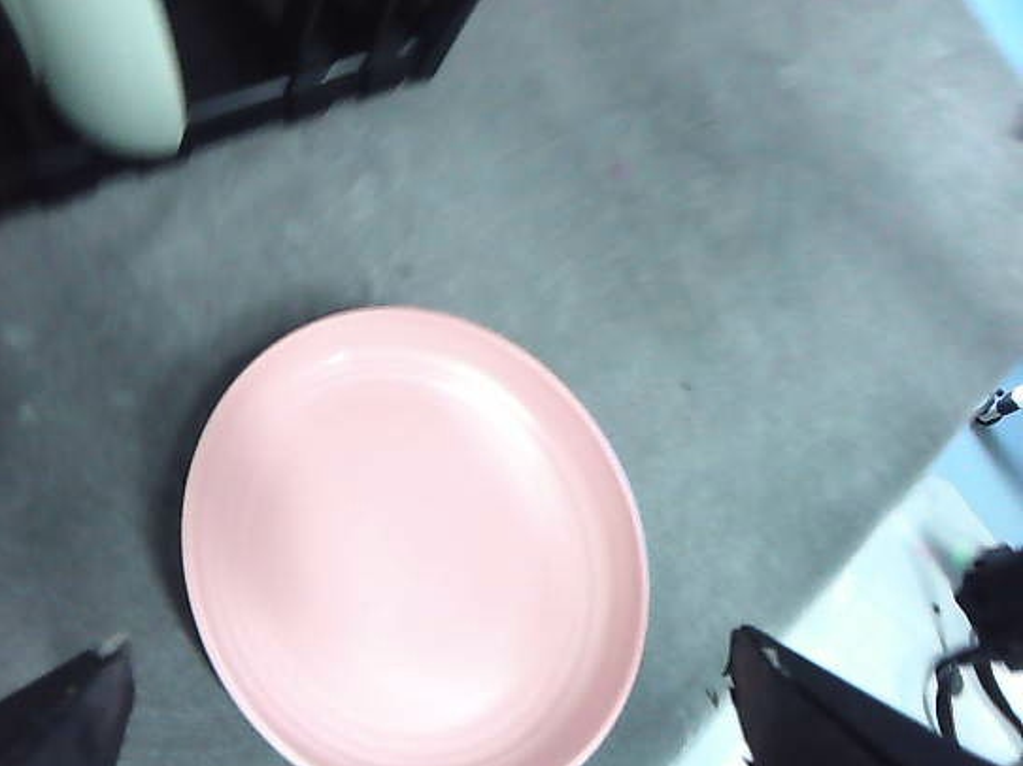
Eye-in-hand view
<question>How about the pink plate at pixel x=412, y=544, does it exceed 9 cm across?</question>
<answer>yes</answer>
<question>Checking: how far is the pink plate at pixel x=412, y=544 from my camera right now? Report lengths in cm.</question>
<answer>Around 36.2 cm.</answer>
